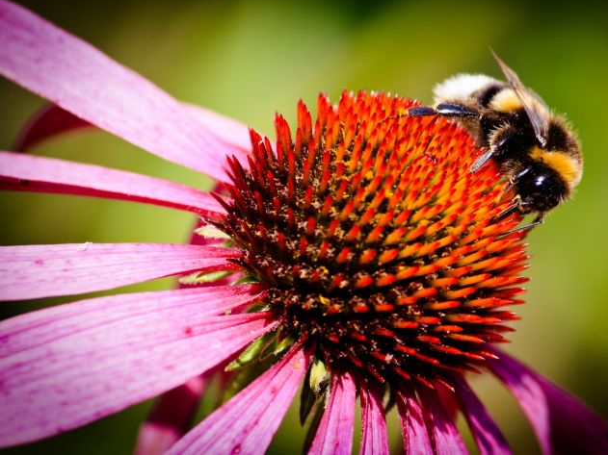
What depth would a depth sensor at the camera report for the bumblebee near 514,137 in cm? Digits only. -> 8.5
Estimate the camera's range to the surface at 165,360. (Unit: cm) Digits only. -> 6.7
What's the depth of the surface at 53,76 in this frame in cm? Digits only. -> 7.8
